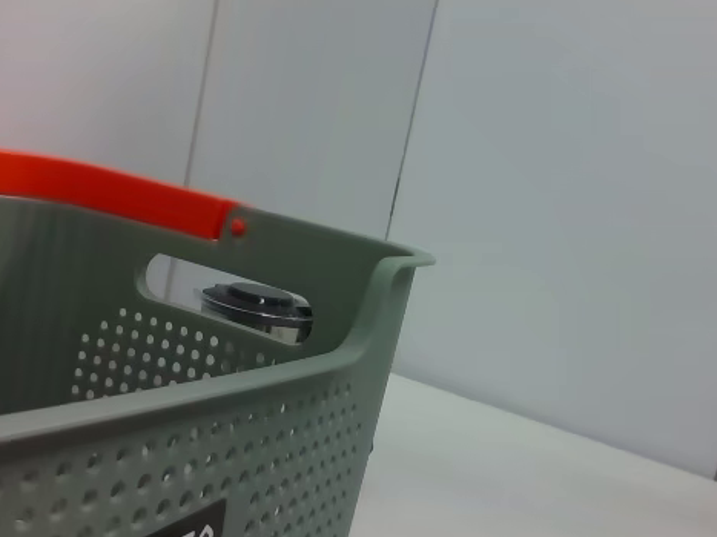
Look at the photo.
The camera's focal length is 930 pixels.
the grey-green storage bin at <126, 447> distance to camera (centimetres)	25.2
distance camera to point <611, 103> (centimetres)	93.0
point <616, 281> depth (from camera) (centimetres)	92.9
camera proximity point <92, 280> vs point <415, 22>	point <92, 280>
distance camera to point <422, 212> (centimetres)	102.8
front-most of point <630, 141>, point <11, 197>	point <11, 197>
